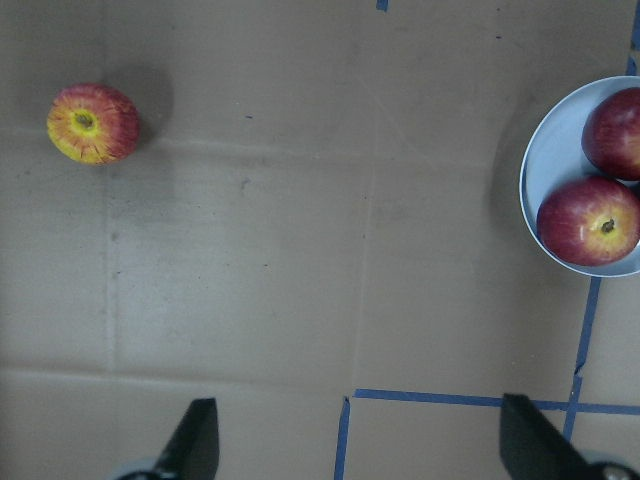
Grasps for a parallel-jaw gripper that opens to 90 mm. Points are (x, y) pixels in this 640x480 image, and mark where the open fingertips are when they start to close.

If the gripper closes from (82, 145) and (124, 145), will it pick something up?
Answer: No

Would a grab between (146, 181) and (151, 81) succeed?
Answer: No

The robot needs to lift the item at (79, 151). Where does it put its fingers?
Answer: [[98, 175], [104, 74]]

